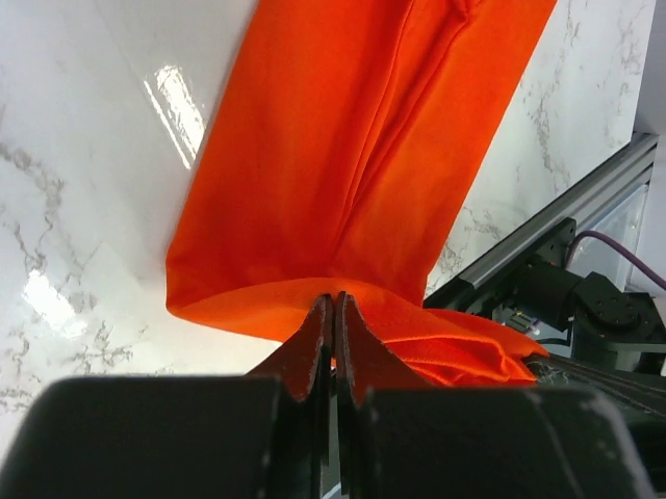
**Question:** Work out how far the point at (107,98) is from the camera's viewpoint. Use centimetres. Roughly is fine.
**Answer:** 19

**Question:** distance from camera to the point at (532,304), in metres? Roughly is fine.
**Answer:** 0.44

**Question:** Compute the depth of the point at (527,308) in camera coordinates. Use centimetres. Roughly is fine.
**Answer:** 44

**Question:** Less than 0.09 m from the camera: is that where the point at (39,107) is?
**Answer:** No.

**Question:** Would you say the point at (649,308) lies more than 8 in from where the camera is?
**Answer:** Yes.

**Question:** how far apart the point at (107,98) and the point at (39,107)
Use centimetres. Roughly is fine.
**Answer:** 3

